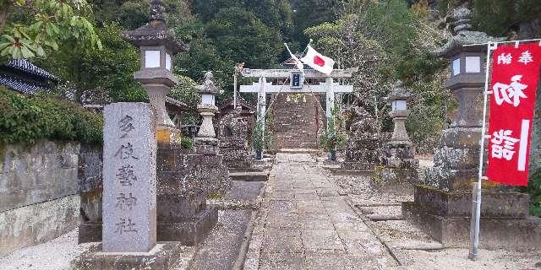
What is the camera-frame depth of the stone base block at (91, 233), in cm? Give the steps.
Edge pixels: (78, 232), (102, 232)
True size parallel to the image plane ~ 32.3 cm
Size in pixels = 102 - 78 = 24 px
Focal length ~ 370 px
Distance from the camera = focal length * true size / size in pixels = 370 * 32.3 / 24 = 498.0 cm
